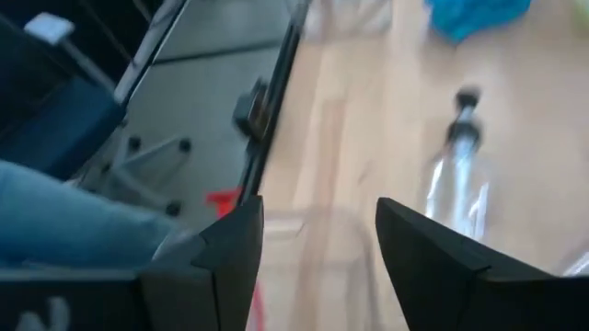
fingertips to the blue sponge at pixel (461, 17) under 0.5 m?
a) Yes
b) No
a
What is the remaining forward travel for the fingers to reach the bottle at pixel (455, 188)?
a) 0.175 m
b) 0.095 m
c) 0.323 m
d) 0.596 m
a
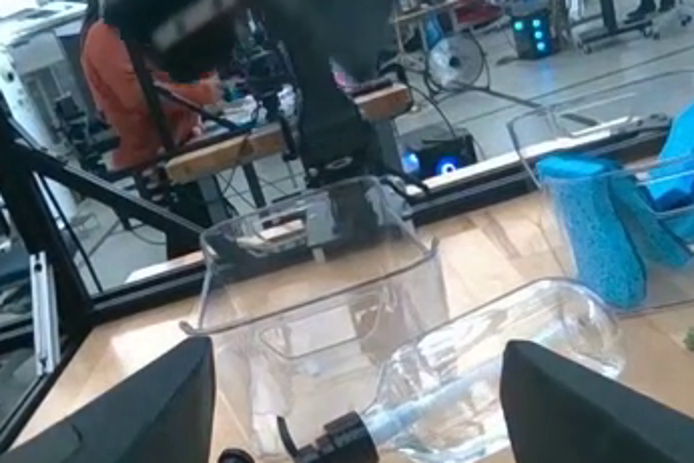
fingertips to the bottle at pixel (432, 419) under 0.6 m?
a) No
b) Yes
b
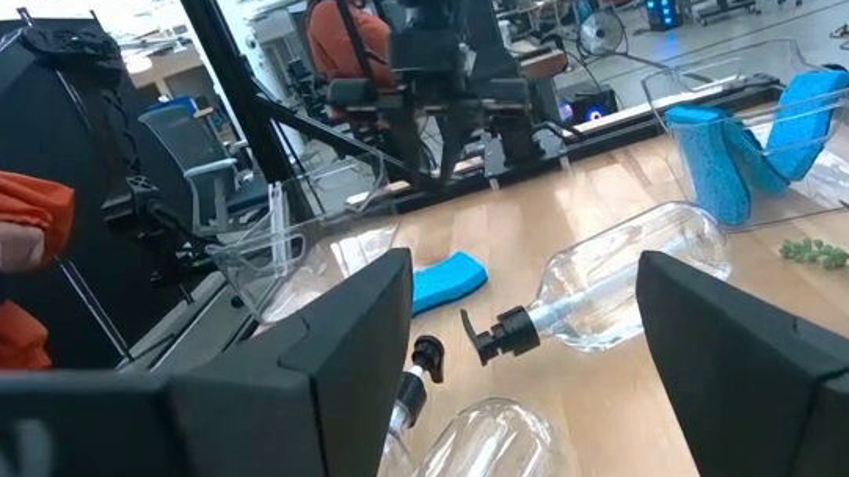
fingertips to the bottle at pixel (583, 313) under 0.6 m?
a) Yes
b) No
a
